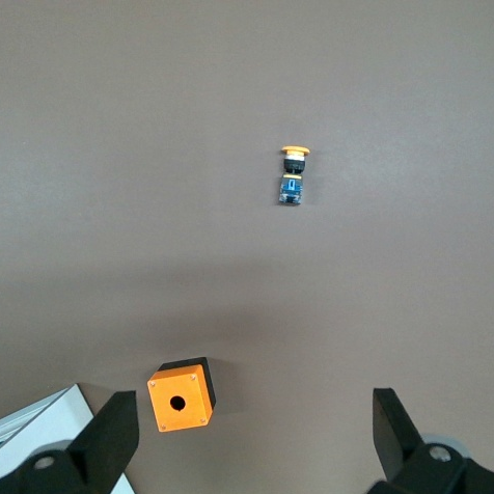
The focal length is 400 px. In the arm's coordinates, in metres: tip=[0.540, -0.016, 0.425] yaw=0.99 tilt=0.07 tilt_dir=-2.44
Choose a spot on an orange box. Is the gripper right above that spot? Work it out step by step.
Orange box: at (181, 389)
Where the gripper would land: (290, 263)
Gap right in the picture ≈ -0.152 m
Gap up in the picture ≈ -0.168 m
Picture right, in the arm's axes = (cos(yaw), sin(yaw)) = (cos(0.99), sin(0.99)) = (0.549, 0.836)
Picture up, in the arm's axes = (-sin(yaw), cos(yaw)) = (-0.836, 0.549)
Move = gap right * picture right + gap up * picture up = -0.152 * (0.549, 0.836) + (-0.168) * (-0.836, 0.549) = (0.057, -0.219) m
Goal = tip + move = (0.540, -0.016) + (0.057, -0.219) = (0.597, -0.235) m
Length of the move = sqrt(0.057^2 + (-0.219)^2) = 0.226 m
Lined up (within 0.02 m)? 0.226 >= 0.02, so no
